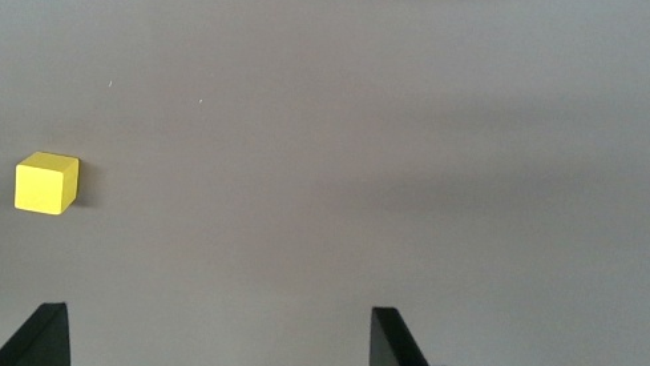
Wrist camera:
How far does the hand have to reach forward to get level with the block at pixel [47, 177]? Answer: 366 mm.
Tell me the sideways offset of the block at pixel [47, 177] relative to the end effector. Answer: 204 mm left.
